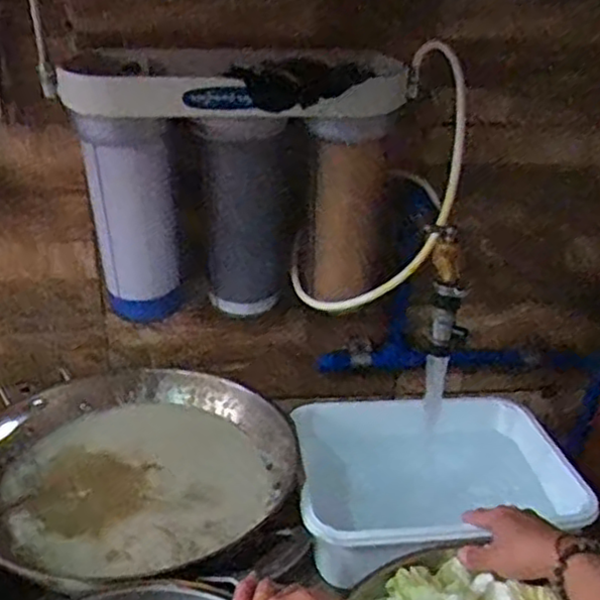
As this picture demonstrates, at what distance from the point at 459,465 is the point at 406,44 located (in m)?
0.490

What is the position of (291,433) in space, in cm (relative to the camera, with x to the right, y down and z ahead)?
(-0.9, 14.5, 77.9)

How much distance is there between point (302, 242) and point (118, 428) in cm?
32.0

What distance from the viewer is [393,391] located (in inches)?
37.55

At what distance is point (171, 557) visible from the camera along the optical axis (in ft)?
2.283

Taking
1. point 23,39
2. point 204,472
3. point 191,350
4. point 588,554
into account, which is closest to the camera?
point 588,554

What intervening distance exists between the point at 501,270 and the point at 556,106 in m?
0.329

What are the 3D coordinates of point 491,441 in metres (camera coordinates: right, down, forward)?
(0.233, 0.172, 0.870)

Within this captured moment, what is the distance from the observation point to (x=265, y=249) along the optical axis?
81.7 cm

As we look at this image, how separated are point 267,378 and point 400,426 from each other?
0.637 ft

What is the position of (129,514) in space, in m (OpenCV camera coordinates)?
(-0.176, 0.222, 0.738)

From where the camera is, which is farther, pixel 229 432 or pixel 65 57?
pixel 229 432

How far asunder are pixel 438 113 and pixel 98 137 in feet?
1.119

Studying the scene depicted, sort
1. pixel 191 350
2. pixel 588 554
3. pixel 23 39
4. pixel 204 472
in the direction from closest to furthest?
pixel 588 554 < pixel 23 39 < pixel 204 472 < pixel 191 350

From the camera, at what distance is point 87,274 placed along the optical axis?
879 millimetres

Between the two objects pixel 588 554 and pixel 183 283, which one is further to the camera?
pixel 183 283

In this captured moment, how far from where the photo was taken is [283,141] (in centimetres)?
71.6

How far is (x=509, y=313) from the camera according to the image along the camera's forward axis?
0.970 metres

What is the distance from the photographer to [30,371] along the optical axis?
91.0 cm

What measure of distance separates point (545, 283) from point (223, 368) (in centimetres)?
42.6

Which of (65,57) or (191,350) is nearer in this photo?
(65,57)

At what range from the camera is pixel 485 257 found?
91.9cm

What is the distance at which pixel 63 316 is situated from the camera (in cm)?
89.5
